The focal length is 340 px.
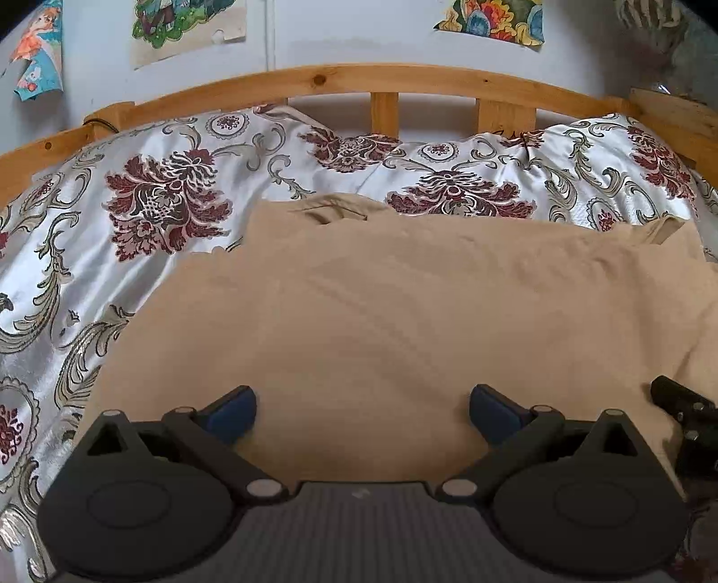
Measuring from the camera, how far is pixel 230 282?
0.717 ft

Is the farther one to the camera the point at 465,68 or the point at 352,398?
the point at 465,68

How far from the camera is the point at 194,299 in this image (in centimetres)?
20.6

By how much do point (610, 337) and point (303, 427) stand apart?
18.7 cm

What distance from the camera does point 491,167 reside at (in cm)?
41.2

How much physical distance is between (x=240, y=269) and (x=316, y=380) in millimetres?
118

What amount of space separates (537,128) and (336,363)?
62.2cm

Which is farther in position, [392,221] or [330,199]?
[330,199]

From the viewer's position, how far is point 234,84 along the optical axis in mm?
448

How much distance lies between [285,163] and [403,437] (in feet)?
1.342

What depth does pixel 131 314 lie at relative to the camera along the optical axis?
226 millimetres

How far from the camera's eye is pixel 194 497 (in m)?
0.051

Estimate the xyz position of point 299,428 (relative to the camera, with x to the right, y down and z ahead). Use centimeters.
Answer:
(-2.7, 5.1, 13.8)

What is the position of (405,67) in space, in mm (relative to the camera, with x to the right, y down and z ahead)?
(74, -410, 451)

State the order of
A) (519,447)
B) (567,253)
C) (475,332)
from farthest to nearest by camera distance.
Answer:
1. (567,253)
2. (475,332)
3. (519,447)

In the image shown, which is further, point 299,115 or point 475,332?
point 299,115

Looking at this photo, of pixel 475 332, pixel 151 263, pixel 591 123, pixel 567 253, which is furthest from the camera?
pixel 591 123

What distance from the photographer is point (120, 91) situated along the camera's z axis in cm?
45.2

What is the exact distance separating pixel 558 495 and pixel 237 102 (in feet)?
2.052

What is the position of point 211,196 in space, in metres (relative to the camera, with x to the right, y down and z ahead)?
(-0.176, -0.134, 0.347)

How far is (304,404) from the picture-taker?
0.480 feet

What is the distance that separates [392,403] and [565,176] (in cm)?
41.2

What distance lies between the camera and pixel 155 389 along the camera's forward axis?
0.485ft
